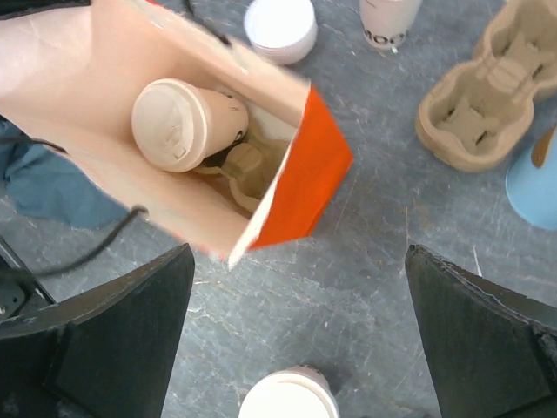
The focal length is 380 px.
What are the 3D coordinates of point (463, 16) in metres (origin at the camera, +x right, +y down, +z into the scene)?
(0.249, -0.258, 0.488)

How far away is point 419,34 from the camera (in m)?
0.493

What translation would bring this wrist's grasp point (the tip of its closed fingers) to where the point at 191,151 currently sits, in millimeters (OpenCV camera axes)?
(-92, -72, 221)

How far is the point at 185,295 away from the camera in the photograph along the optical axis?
0.144 m

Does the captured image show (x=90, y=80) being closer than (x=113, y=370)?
No

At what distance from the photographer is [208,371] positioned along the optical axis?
457 mm

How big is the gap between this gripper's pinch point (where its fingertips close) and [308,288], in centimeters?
31.7

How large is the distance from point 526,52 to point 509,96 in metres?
0.088

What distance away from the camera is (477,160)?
0.379 meters

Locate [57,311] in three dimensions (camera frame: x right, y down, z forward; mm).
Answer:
(-50, 23, 87)

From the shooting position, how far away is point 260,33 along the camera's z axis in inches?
19.16

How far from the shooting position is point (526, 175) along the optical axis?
384 millimetres

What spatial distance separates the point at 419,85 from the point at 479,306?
0.456m

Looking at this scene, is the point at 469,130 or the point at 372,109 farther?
the point at 372,109

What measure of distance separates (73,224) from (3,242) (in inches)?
4.34

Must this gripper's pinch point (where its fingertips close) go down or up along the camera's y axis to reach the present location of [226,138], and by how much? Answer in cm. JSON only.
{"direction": "up", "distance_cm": 9.3}

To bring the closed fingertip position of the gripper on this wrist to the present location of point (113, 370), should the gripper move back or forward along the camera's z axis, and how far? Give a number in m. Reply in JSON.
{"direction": "back", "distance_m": 0.060}

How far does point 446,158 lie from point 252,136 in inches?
8.72

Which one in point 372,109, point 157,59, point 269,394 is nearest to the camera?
point 269,394

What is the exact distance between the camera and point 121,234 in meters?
0.512

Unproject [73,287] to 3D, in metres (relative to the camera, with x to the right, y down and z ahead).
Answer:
(-0.269, 0.104, 0.510)

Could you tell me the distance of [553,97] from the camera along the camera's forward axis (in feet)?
1.463

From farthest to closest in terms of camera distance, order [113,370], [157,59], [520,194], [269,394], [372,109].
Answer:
1. [372,109]
2. [520,194]
3. [157,59]
4. [269,394]
5. [113,370]

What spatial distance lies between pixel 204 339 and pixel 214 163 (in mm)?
214

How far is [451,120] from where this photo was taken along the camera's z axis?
43.1 centimetres

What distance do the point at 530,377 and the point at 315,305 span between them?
392 millimetres

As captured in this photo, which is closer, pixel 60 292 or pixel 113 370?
pixel 113 370
